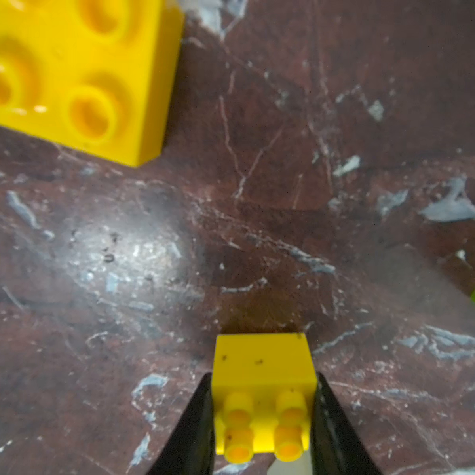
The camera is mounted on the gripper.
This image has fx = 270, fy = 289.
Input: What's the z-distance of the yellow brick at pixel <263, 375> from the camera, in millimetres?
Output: approx. 82 millimetres
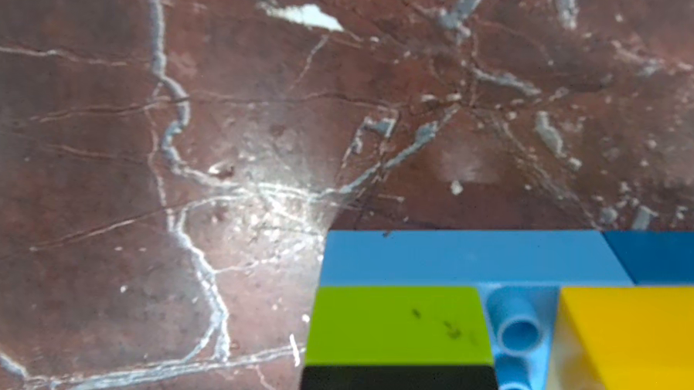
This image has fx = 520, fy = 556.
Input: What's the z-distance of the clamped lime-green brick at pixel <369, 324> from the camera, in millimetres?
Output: approx. 94 millimetres
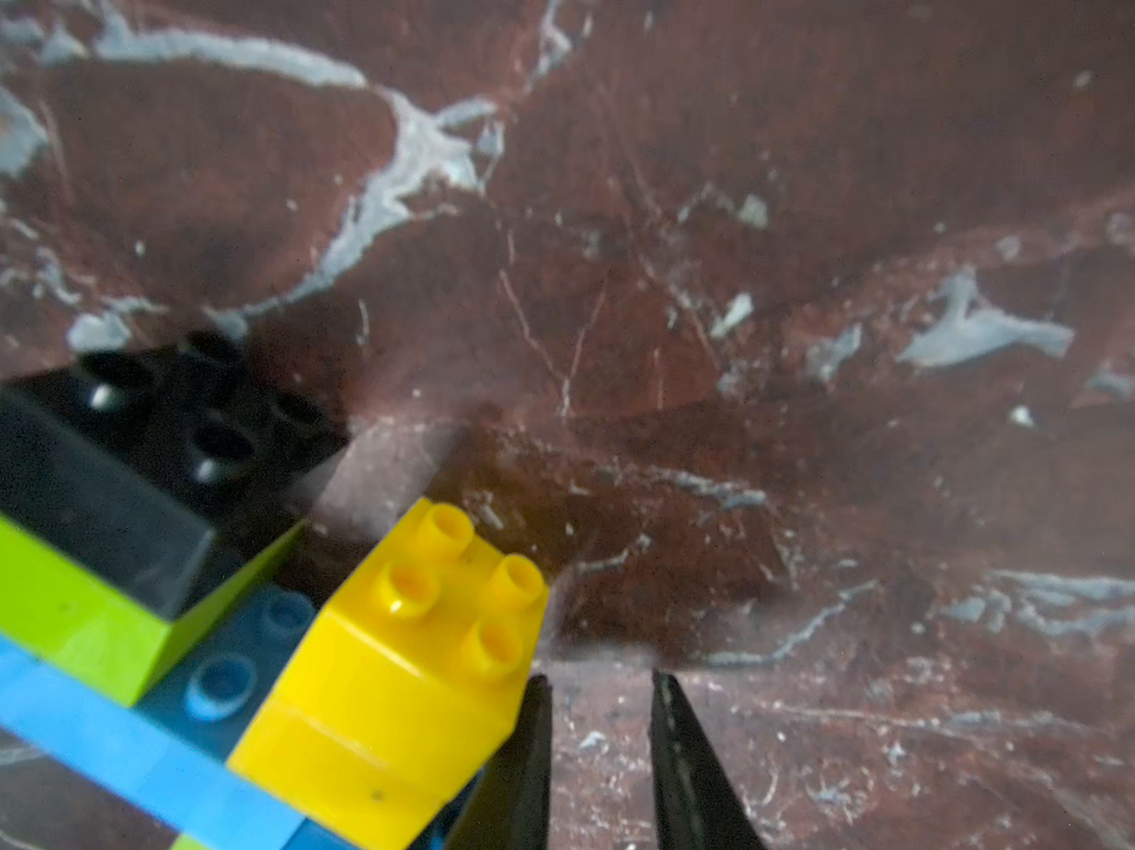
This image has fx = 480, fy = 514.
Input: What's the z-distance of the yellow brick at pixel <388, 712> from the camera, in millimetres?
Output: approx. 71 millimetres
